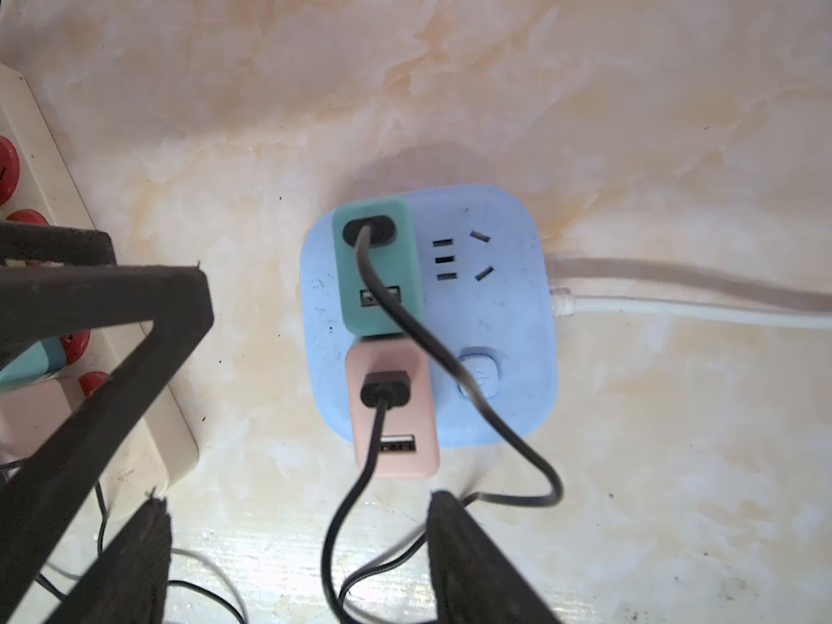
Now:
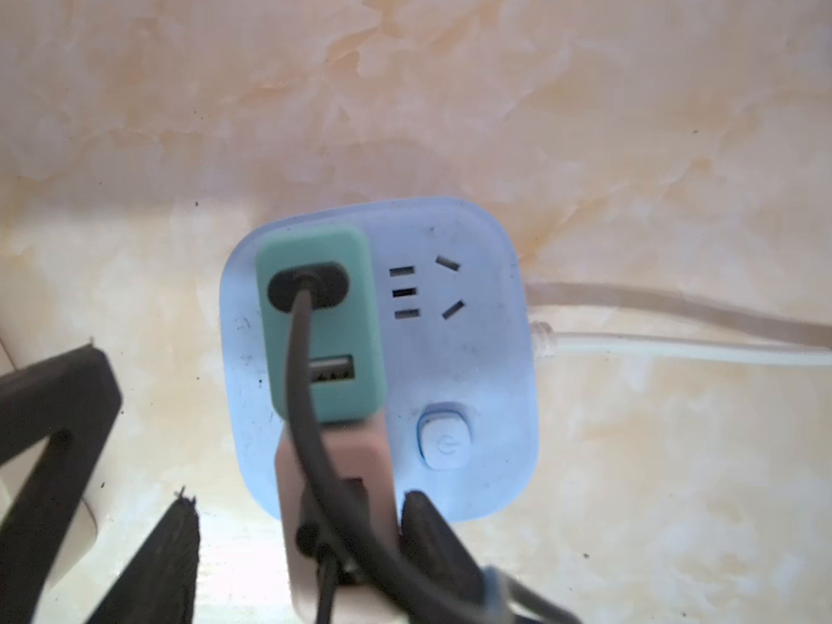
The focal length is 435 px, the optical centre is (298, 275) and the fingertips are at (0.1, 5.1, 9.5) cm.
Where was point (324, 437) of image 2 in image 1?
[378, 346]
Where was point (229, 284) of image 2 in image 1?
[306, 257]
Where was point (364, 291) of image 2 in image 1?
[408, 241]
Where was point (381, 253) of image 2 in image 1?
[425, 229]
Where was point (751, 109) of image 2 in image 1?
[760, 106]
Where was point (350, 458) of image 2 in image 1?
[397, 357]
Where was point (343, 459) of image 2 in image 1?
[391, 357]
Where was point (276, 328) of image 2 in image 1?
[347, 257]
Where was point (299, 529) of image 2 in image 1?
[362, 388]
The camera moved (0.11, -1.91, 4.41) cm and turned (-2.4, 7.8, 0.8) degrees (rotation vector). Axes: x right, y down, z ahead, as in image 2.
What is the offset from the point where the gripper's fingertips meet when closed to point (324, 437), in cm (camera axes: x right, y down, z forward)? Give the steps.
In image 1: (378, 346)
Lens distortion: small
Without the rotation = (378, 346) rotated by (2.4, -7.8, -0.8) degrees = (318, 326)
Shift in y = 326 - 437 = -111 px
Pixels from centre = 326 - 275 = 51 px
Depth = (focal length * move down - pixels from centre * move ahead) / shift = (435 * (-1.91) - 51 * 4.41) / (-111) = (-830.85 - 224.91) / (-111) = -1055.76 / (-111) = 9.5 cm
Right of the camera: about 0.6 cm
Down from the camera: about 3.3 cm
From the fingertips = (right, down, depth) - fingertips = (0.6, 3.3, 9.5) - (0.1, 5.1, 9.5) = (0.5, -1.8, 0.0) cm
Would the fingertips close on that exact spot? maybe
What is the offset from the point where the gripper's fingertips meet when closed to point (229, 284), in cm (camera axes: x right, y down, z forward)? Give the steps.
In image 1: (306, 257)
Lens distortion: small
Without the rotation = (306, 257) rotated by (2.4, -7.8, -0.8) degrees = (246, 239)
Shift in y = 239 - 284 = -45 px
Pixels from centre = 239 - 275 = -36 px
Depth = (focal length * move down - pixels from centre * move ahead) / shift = (435 * (-1.91) - (-36) * 4.41) / (-45) = (-830.85 - (-158.76)) / (-45) = -672.09 / (-45) = 14.9 cm
Right of the camera = (x - centre x) * depth / focal length = (229 - 298) * 14.9 / 435 = -2.4 cm
Down from the camera = (y - centre y) * depth / focal length = (284 - 275) * 14.9 / 435 = 0.3 cm
From the fingertips = (right, down, depth) - fingertips = (-2.4, 0.3, 14.9) - (0.1, 5.1, 9.5) = (-2.5, -4.8, 5.4) cm
Would the fingertips close on that exact spot? no
